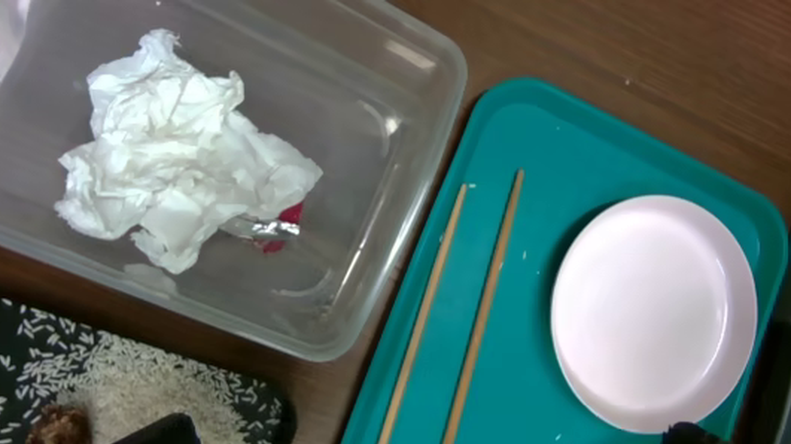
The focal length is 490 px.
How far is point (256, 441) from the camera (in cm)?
32.0
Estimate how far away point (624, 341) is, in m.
0.388
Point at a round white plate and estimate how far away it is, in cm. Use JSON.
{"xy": [654, 313], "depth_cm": 39.5}
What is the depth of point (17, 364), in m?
0.296
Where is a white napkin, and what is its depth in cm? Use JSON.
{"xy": [180, 169], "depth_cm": 26.9}
